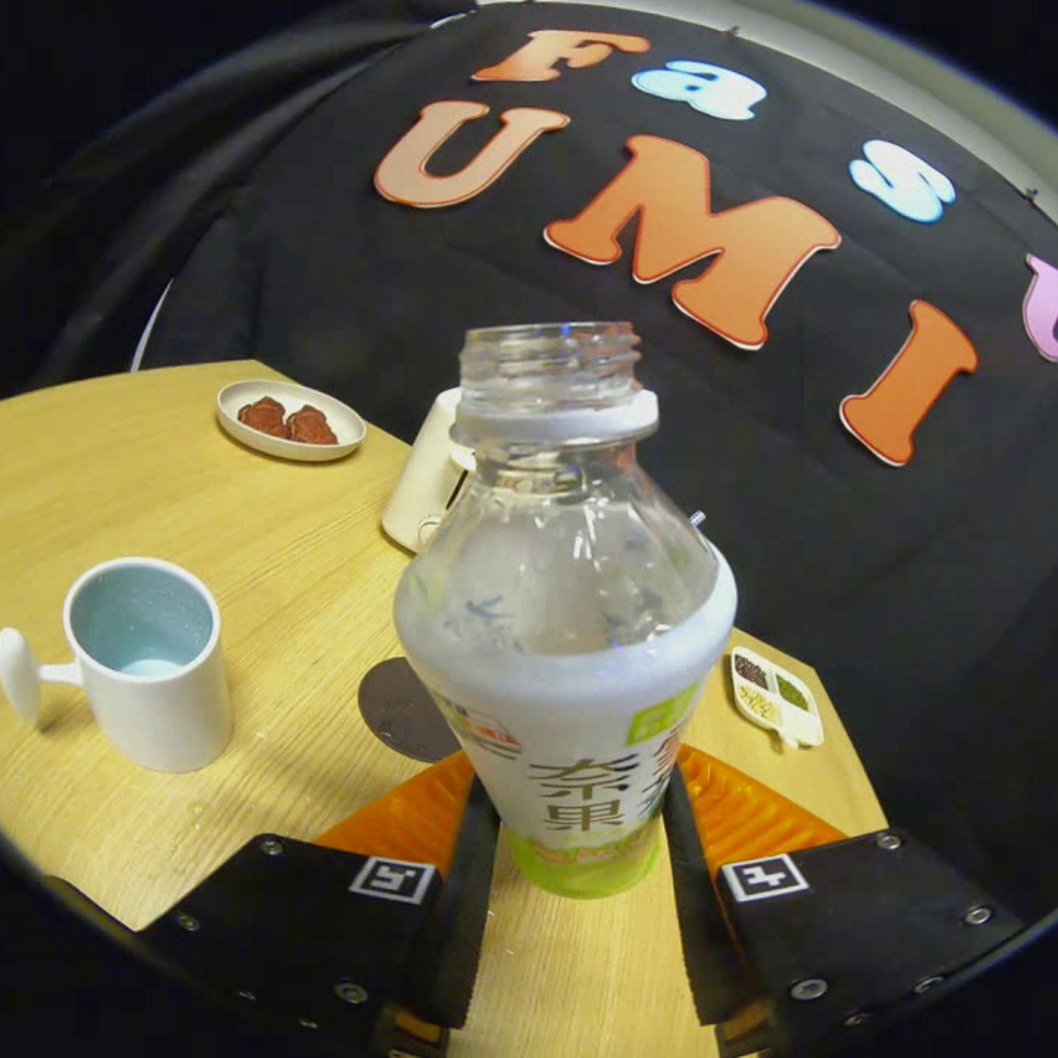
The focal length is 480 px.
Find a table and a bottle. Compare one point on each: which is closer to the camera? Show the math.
Table: pixel (244, 560), depth ≈ 31.7 cm
Bottle: pixel (569, 634), depth ≈ 6.7 cm
Compare the depths: 6.7 < 31.7
Closer: bottle
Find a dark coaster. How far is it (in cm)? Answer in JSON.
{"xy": [401, 713], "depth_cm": 28.4}
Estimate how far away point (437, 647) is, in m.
0.070
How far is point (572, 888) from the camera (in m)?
0.129
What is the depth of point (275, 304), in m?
0.654
